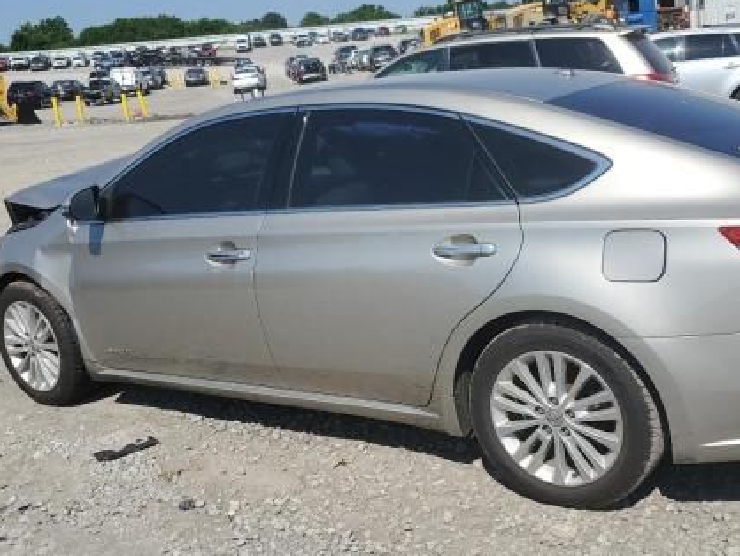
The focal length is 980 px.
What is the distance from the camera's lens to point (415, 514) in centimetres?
376

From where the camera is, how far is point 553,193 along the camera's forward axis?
3433 mm

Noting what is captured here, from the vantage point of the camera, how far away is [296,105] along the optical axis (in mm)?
4239

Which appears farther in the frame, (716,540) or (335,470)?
(335,470)

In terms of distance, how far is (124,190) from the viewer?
4782 millimetres

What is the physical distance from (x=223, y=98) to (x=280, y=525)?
147ft

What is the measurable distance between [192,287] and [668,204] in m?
2.18

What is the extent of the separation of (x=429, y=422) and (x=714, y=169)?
4.85 ft

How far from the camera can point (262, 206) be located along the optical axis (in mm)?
4221

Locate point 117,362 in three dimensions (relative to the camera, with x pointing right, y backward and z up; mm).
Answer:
(-1241, -4928, -418)

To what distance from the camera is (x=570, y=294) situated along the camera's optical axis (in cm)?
329

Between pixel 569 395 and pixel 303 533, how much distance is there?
115 centimetres

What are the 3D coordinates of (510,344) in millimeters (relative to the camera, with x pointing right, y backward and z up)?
(508, -3498, -239)

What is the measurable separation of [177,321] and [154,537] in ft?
3.52

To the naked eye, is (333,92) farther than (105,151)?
No

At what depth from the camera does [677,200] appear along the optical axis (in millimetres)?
3190

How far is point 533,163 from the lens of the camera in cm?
353

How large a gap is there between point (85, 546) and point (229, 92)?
161 feet

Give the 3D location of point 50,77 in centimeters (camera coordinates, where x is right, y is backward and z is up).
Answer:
(-2539, -8096, 1598)

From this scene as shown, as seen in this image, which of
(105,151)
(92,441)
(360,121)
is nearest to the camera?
(360,121)

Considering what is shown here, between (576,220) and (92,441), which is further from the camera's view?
(92,441)

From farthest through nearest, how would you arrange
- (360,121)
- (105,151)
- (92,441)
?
(105,151)
(92,441)
(360,121)

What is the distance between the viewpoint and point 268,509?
3.95 meters
